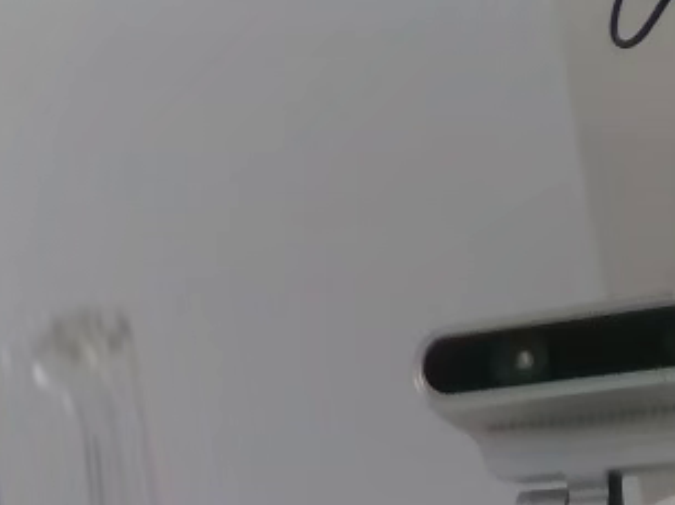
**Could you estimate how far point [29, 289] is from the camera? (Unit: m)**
Around 0.782 meters.

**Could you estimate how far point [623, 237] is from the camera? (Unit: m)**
Around 1.651 meters.

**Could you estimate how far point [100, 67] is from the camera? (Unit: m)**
Around 0.791 meters.

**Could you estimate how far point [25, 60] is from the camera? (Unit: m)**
Around 0.792 meters.

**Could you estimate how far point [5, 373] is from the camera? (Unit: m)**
Around 0.780 meters.

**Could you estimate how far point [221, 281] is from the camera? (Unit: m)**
Around 0.778 meters.

